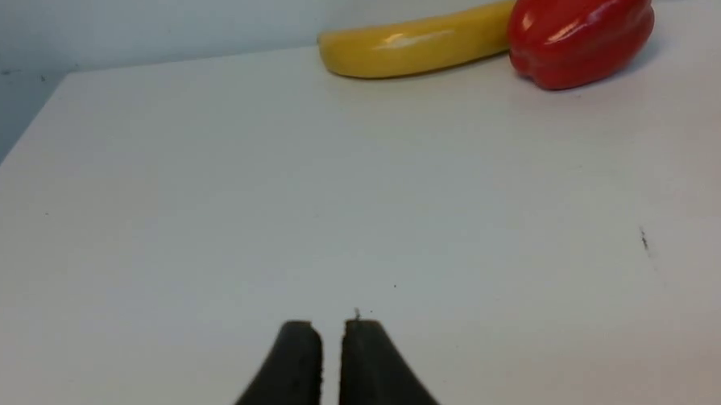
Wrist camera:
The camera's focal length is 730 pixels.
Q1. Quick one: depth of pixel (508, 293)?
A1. 13.0 in.

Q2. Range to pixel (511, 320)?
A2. 12.6 in.

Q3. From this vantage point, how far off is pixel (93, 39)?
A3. 22.1 in.

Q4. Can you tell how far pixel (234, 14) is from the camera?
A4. 21.6 in.

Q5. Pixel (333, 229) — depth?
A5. 15.0 in.

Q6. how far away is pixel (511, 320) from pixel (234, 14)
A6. 13.5 in.

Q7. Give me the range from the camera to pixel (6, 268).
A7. 15.2 in.

